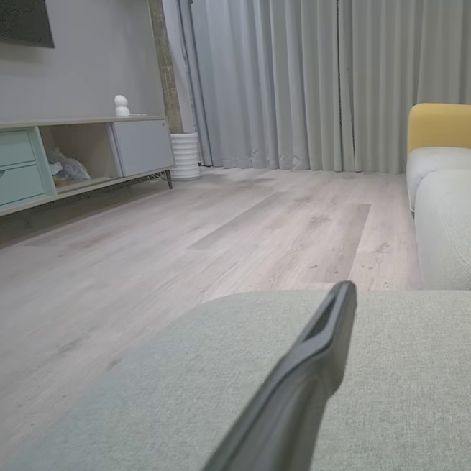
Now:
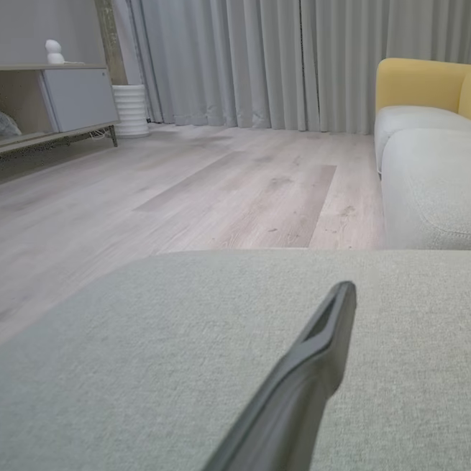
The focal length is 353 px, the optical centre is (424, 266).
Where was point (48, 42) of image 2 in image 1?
[117, 97]
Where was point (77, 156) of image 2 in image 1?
[137, 197]
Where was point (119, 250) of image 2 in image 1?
[176, 285]
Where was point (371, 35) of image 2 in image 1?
[403, 83]
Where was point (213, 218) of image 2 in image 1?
[259, 255]
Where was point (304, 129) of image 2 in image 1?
[340, 169]
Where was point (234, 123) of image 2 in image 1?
[276, 165]
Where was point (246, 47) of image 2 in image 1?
[289, 97]
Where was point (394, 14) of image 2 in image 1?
[424, 63]
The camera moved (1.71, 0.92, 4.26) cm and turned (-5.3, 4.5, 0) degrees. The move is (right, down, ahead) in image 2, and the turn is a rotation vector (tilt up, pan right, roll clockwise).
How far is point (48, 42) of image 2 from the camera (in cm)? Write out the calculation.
Same point in image 1: (117, 97)
Lens distortion: too large to triangulate
Depth ≈ 184.5 cm
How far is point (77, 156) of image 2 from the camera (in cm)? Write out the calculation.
Same point in image 1: (137, 197)
Lens distortion: too large to triangulate
Depth ≈ 197.9 cm
